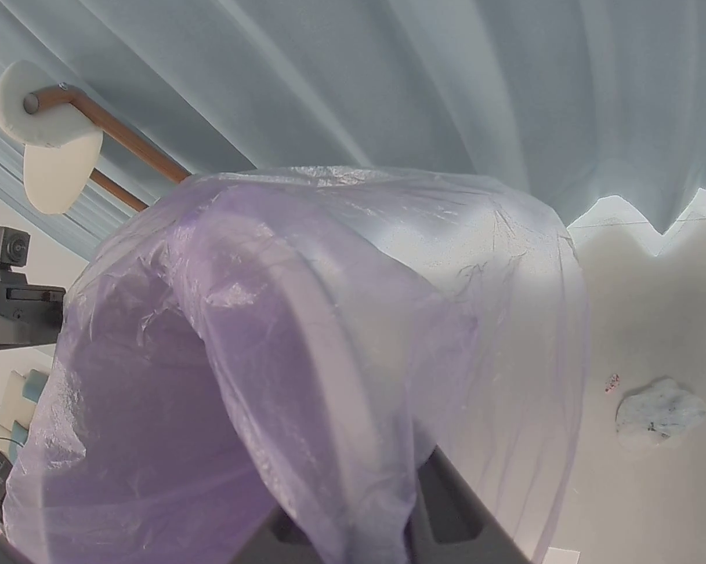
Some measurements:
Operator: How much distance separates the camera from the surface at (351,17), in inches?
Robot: roughly 11.4 inches
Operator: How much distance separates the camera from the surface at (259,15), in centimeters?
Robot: roughly 27.8 centimeters
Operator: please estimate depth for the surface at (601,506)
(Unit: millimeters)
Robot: roughly 261 millimeters
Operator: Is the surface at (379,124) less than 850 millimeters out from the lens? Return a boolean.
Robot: true
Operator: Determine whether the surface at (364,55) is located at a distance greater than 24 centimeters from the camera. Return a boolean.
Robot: true
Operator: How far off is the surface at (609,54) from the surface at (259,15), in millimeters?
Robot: roughly 427 millimeters
